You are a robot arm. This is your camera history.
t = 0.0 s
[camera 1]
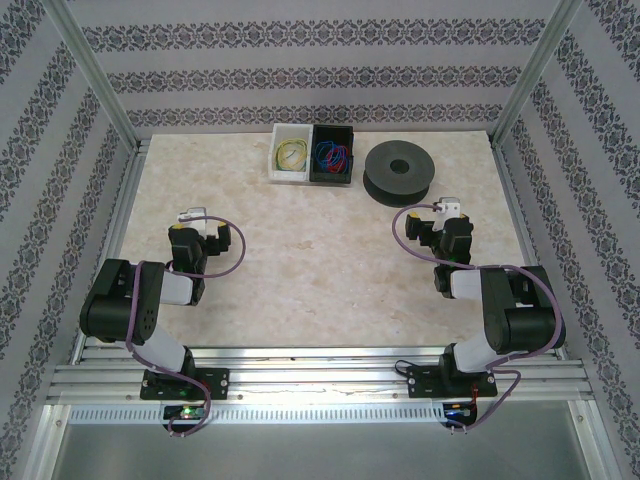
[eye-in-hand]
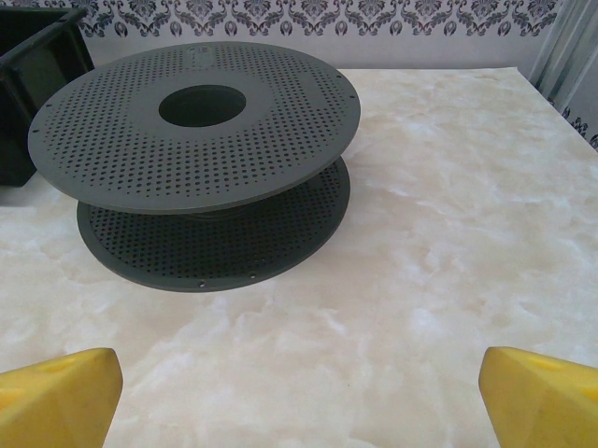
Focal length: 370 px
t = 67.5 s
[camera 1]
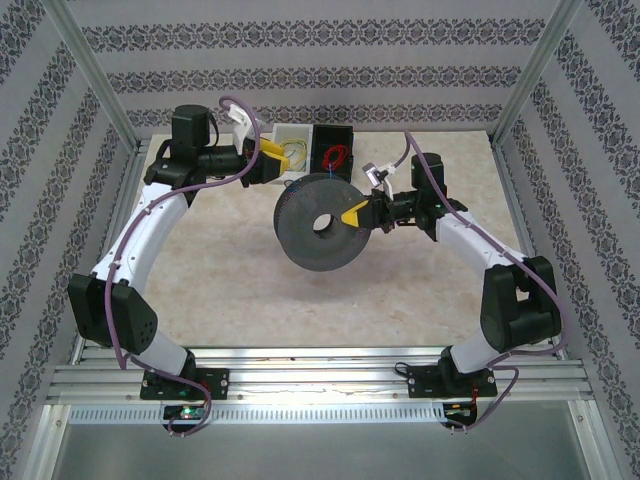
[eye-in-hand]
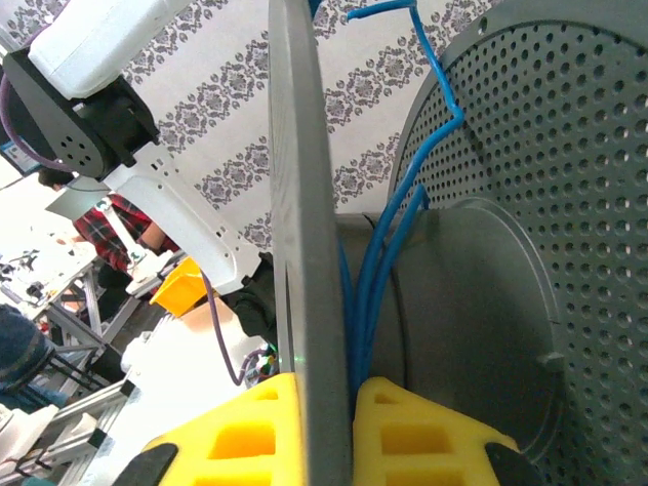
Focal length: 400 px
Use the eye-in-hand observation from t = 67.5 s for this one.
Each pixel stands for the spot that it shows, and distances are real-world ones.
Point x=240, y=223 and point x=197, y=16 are 391 mm apart.
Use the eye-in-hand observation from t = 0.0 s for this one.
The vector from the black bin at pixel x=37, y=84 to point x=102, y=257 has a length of 159 mm.
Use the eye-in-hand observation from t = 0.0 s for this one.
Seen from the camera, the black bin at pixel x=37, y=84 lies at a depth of 278 mm.
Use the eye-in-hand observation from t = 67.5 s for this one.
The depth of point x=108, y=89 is 394 mm.
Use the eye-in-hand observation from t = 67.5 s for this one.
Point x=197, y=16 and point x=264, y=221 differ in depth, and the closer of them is point x=197, y=16.
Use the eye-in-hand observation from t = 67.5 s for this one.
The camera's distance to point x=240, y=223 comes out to 872 mm.
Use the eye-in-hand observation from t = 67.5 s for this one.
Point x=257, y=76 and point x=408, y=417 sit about 723 mm from each other.
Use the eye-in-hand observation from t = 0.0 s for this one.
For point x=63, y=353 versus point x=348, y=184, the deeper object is point x=348, y=184.
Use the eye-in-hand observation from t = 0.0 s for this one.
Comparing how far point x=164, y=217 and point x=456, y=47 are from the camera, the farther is point x=456, y=47.
